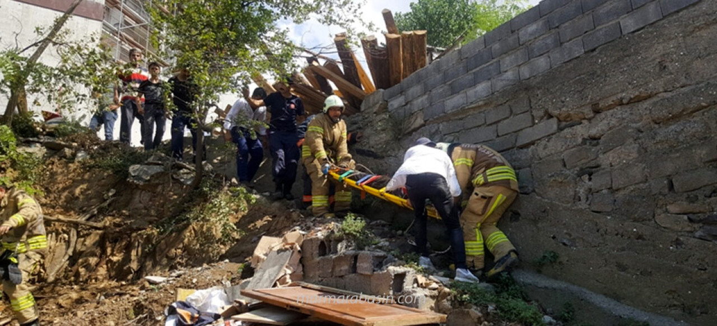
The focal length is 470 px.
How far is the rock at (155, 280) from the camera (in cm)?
593.0
